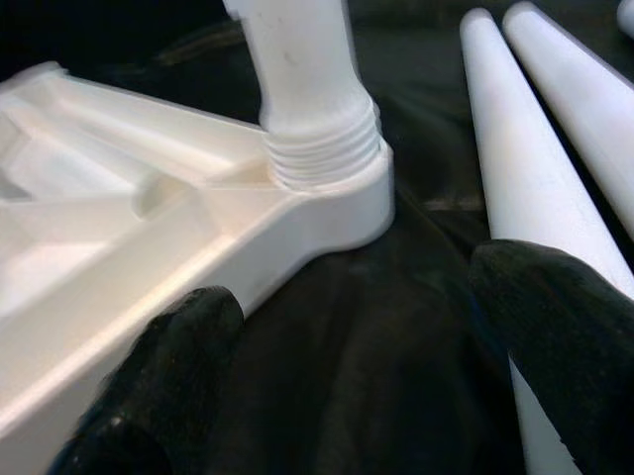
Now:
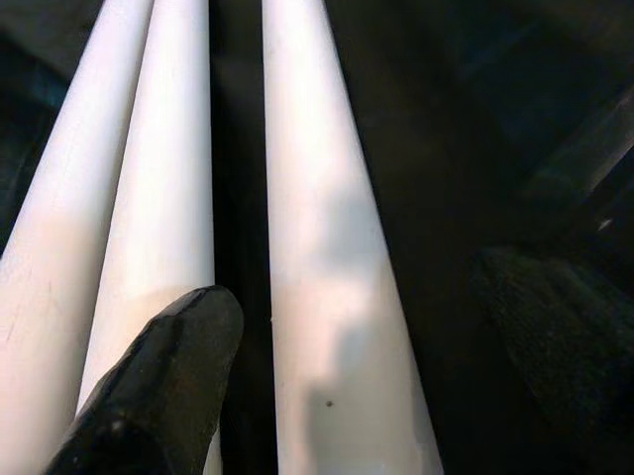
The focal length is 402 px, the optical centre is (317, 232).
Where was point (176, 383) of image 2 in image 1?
on the gripper
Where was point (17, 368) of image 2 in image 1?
out of view
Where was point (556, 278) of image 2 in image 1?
on the gripper
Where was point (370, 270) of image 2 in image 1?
out of view
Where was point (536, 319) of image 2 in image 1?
on the gripper
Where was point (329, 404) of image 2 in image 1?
out of view
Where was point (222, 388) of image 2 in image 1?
on the gripper
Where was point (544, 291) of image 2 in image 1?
on the gripper
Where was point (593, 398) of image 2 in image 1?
on the gripper
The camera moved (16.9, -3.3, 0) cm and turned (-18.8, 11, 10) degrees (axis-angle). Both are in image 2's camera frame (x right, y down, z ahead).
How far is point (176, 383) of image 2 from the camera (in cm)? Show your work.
Same point in image 1: it moves with the camera, so can't triangulate
Depth by eye ≈ 6.7 cm
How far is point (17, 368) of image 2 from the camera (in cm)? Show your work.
Same point in image 1: out of view, so can't triangulate
Depth by eye ≈ 12.5 cm
